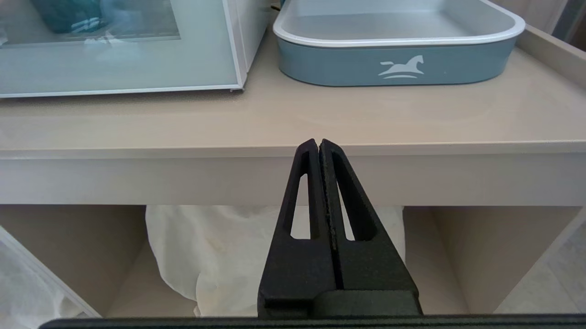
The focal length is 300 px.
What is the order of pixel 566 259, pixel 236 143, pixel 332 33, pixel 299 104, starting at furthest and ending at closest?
pixel 566 259 → pixel 332 33 → pixel 299 104 → pixel 236 143

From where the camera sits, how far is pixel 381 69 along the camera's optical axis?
0.38 meters

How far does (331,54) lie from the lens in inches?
14.66

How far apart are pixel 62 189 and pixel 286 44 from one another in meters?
0.34

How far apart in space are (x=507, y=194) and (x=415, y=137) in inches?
5.76

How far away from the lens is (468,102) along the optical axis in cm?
35.2

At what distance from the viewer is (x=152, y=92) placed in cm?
41.1

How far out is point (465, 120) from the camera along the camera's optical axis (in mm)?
322

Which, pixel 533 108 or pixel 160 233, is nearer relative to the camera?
pixel 533 108

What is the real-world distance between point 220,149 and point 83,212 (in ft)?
1.60

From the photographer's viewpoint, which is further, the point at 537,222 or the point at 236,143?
the point at 537,222

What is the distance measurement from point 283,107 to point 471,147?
21.1cm

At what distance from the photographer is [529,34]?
436mm

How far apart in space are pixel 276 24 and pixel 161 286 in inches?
25.70

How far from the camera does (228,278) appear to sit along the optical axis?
631 mm

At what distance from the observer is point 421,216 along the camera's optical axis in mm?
810

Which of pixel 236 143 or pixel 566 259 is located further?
pixel 566 259

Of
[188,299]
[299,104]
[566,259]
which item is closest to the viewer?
[299,104]

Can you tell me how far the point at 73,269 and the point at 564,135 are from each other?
0.81 m

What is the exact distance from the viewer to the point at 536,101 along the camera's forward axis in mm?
341

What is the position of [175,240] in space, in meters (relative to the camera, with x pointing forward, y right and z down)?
(0.593, -0.239, 0.152)

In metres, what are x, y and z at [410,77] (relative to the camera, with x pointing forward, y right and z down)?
(0.381, 0.151, -0.113)

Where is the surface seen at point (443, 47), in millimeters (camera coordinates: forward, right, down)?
(356, 180, -142)
